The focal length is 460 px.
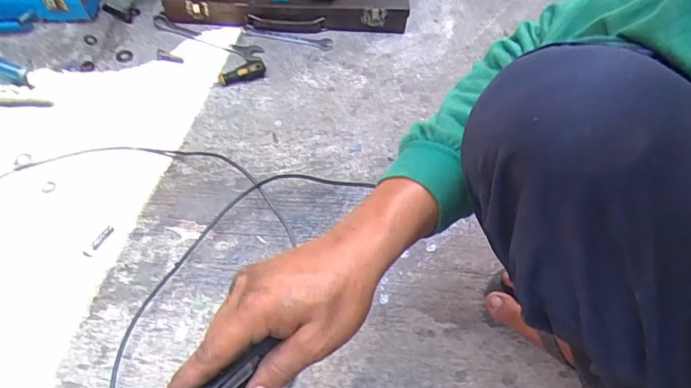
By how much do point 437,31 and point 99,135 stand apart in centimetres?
62.6

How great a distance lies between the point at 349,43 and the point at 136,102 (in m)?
0.388

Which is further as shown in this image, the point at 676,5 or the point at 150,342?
the point at 150,342

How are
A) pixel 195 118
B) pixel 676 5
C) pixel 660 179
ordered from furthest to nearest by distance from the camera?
1. pixel 195 118
2. pixel 676 5
3. pixel 660 179

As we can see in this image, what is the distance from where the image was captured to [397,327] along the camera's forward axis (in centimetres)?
56.5

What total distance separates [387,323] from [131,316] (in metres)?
0.318

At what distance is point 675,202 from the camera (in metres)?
0.213

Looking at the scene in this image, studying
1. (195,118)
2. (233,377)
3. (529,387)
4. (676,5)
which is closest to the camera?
(676,5)

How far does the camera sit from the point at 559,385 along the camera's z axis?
534mm

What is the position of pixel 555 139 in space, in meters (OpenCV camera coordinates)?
(0.099, -0.026, 0.218)

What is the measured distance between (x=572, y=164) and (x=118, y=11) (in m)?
0.941

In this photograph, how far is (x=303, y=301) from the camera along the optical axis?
0.285 metres

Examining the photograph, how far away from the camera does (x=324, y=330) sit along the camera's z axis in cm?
29.0

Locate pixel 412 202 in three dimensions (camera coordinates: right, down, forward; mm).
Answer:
(47, 6, 327)

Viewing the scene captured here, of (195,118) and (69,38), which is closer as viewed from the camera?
(195,118)

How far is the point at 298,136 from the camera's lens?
0.726 metres

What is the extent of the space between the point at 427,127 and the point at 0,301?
579mm

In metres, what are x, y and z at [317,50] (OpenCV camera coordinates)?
(-0.051, -0.264, 0.849)

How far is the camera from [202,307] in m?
0.578

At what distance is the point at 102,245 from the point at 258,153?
249 mm

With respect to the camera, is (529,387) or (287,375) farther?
(529,387)

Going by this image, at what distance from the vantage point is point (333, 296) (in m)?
0.291

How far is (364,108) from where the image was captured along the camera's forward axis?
0.754 m
